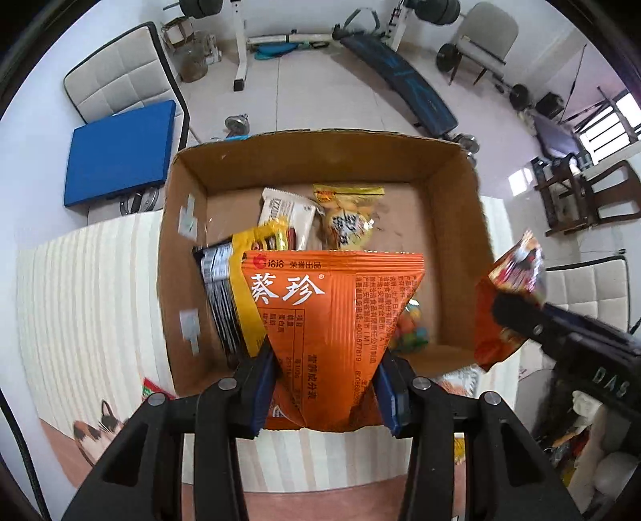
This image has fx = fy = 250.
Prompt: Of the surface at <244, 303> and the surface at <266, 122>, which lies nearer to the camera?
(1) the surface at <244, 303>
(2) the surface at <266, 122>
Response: 1

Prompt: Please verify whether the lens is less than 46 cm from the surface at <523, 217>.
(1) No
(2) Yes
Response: 1

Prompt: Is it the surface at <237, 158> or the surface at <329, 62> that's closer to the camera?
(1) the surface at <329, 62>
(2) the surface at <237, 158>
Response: 2

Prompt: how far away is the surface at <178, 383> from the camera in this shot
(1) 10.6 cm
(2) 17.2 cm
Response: 2

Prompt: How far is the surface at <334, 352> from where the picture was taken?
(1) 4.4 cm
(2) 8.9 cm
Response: 2

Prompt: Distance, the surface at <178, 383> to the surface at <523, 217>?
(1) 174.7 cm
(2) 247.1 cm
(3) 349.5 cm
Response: 1

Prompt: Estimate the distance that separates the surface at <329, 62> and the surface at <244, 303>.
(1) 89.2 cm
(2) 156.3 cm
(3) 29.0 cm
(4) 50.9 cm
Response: 2

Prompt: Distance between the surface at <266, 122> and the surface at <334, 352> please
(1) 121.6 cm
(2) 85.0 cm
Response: 1

